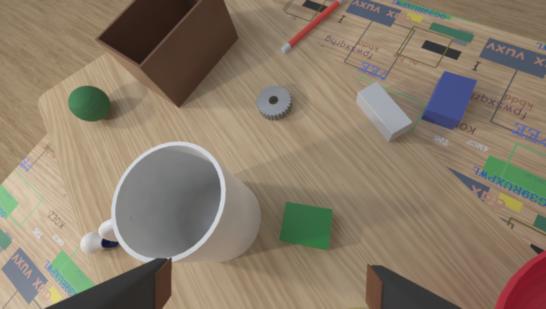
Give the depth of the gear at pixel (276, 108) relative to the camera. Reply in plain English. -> Close to 30.6 cm.
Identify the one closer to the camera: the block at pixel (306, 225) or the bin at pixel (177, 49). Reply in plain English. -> That would be the block.
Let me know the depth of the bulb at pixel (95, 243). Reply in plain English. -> That's 28.1 cm.
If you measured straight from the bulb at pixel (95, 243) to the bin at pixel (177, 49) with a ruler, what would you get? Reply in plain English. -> Roughly 21.9 cm.
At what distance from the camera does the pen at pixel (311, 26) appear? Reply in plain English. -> Somewhere near 34.4 cm.
